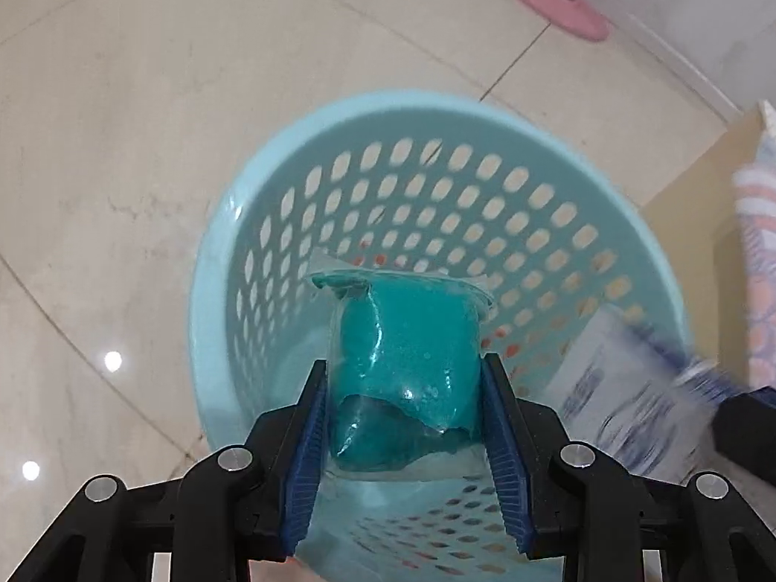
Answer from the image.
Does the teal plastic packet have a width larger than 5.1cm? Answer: no
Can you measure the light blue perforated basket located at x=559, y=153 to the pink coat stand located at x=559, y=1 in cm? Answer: 124.1cm
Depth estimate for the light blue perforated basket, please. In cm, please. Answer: 27.3cm
